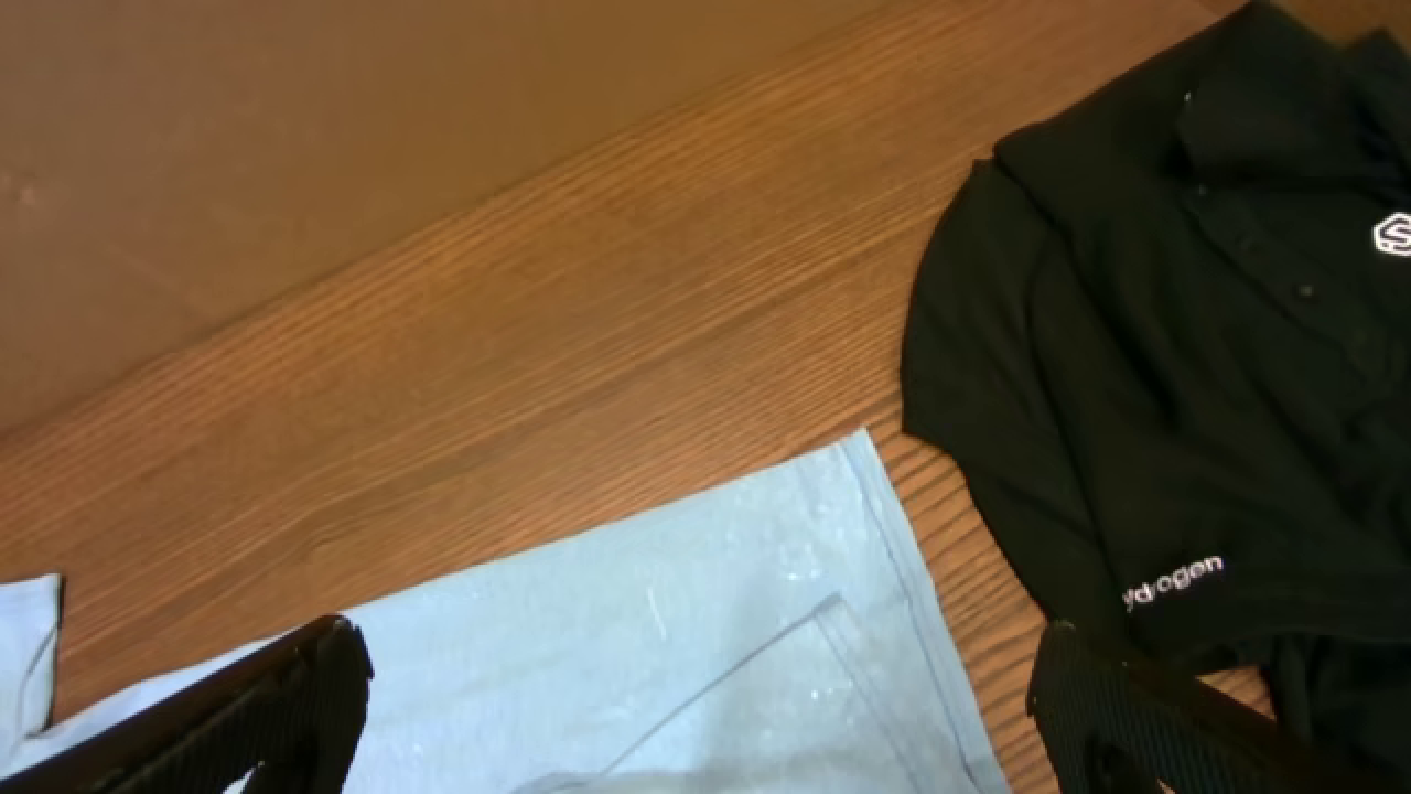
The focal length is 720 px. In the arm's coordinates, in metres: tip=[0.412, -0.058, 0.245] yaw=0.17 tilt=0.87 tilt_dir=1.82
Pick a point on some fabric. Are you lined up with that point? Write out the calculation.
Fabric: pixel (702, 649)
Going straight down, the gripper lands at: (752, 707)
Error right in the image ≈ -0.023 m
Error up in the image ≈ 0.025 m
Image right, in the arm's axes = (cos(yaw), sin(yaw)) = (cos(0.17), sin(0.17)) = (0.986, 0.169)
Image up, in the arm's axes = (-sin(yaw), cos(yaw)) = (-0.169, 0.986)
Move = error right × image right + error up × image up = -0.023 × (0.986, 0.169) + 0.025 × (-0.169, 0.986) = (-0.027, 0.021) m
New position = tip + move = (0.412, -0.058) + (-0.027, 0.021) = (0.385, -0.037) m
Length of the move = √((-0.027)² + 0.021²) = 0.034 m
Lined up (within 0.02 m)? 0.034 ≥ 0.02, so no
